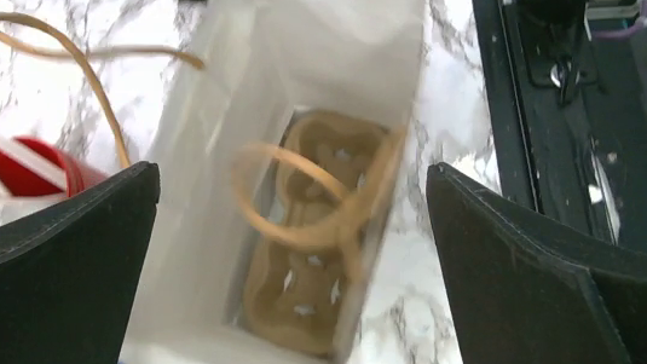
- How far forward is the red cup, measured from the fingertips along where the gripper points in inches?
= 5.4
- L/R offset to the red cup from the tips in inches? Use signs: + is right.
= -9.7
